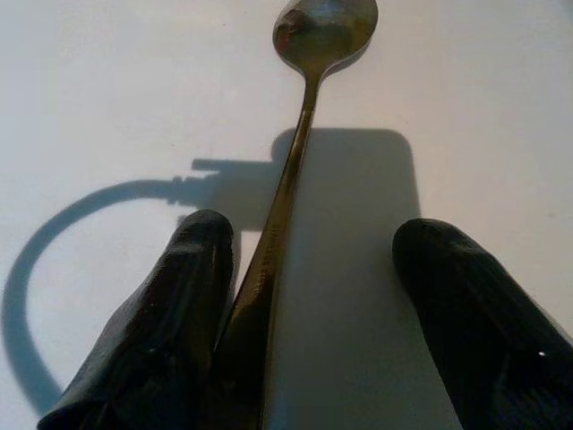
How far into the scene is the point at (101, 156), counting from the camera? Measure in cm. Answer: About 11.7 centimetres.
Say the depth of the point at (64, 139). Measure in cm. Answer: About 11.9 centimetres.
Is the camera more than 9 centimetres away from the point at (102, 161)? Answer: Yes.
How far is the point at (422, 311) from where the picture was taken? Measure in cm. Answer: About 8.7 centimetres.
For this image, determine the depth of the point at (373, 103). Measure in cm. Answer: About 13.1 centimetres.
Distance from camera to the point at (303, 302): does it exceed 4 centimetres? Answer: Yes.
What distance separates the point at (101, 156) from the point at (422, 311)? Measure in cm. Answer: About 10.6 centimetres.
